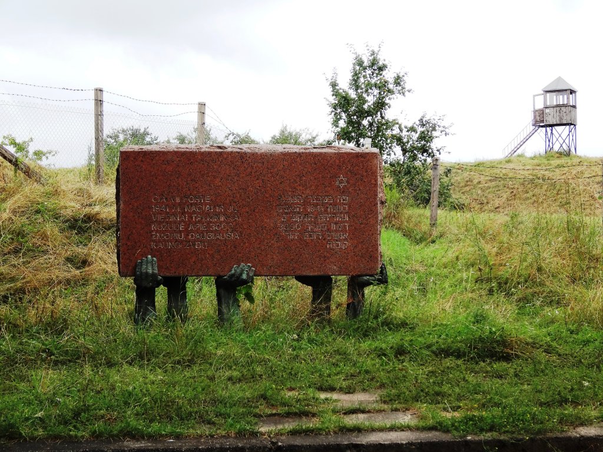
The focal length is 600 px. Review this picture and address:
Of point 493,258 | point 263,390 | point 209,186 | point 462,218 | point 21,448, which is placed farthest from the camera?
point 462,218

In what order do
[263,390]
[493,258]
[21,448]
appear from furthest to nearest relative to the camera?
[493,258] > [263,390] > [21,448]

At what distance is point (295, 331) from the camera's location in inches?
212

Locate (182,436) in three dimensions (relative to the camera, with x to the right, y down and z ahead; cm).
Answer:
(-67, 118, 338)

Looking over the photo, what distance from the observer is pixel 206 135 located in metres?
12.9

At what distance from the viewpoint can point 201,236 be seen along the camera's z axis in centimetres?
548

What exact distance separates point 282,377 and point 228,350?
63 centimetres

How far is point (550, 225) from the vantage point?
8.88 m

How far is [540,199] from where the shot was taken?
18.3 meters

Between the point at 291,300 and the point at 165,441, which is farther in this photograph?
the point at 291,300

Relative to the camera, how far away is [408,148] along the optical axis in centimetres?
1576

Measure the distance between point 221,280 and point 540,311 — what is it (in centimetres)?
372

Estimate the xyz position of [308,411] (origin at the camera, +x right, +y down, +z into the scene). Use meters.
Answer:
(0.04, 1.14, 3.73)

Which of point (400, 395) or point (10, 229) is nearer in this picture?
point (400, 395)

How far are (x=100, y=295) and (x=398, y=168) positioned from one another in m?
10.6

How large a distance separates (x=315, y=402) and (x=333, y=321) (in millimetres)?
1891

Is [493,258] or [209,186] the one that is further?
[493,258]

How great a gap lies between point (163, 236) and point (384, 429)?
2846mm

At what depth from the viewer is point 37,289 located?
7.61 m

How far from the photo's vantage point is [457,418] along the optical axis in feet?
11.8

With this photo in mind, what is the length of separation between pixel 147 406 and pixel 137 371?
66cm

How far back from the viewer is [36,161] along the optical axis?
10570 mm

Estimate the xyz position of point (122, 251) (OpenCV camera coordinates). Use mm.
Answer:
(-1616, 225, 5438)
